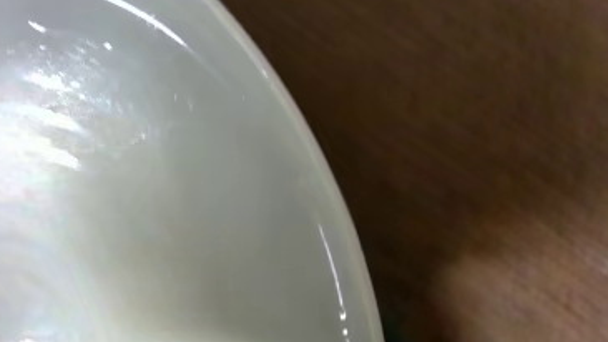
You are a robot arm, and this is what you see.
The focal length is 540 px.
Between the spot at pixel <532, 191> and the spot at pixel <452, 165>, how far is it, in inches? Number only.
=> 0.7
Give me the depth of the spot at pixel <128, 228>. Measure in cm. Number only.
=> 13.0
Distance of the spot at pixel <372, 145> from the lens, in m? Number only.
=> 0.122
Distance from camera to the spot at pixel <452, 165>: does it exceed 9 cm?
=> yep
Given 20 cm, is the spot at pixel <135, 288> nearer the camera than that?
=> yep
